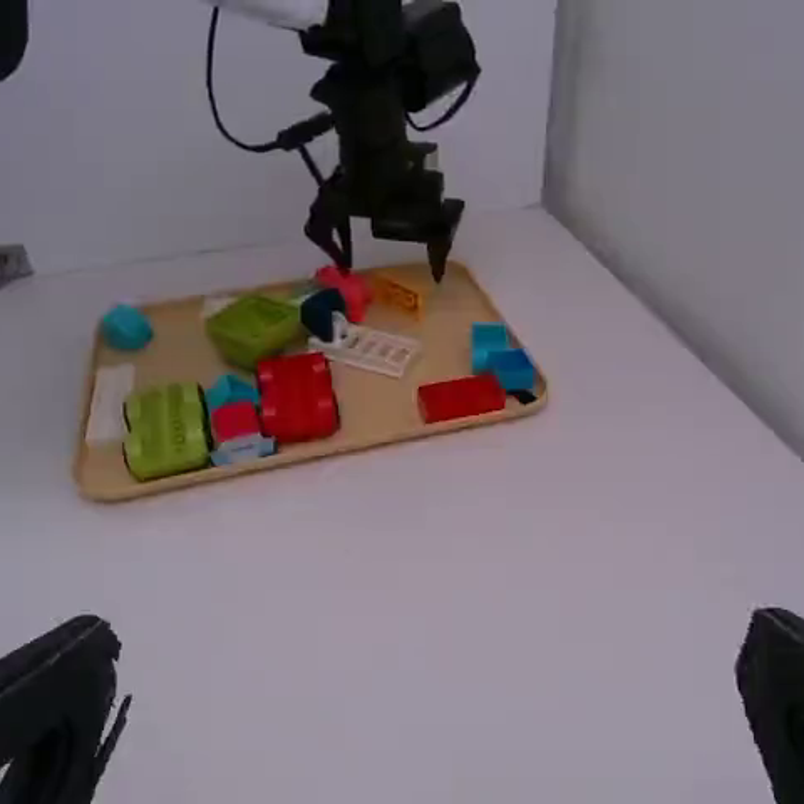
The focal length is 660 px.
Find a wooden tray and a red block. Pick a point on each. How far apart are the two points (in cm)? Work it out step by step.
Wooden tray: at (379, 406), depth ≈ 54.3 cm
Red block: at (464, 397), depth ≈ 52.6 cm
Gap across the image ≈ 7.0 cm
Depth gap = 54.3 - 52.6 = 1.7 cm
Straight-line distance = sqrt(gap across the image^2 + depth gap^2) = sqrt(7.0^2 + 1.7^2) = 7.2 cm
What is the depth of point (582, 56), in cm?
73.3
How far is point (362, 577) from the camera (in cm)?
41.8
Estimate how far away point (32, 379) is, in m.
0.587
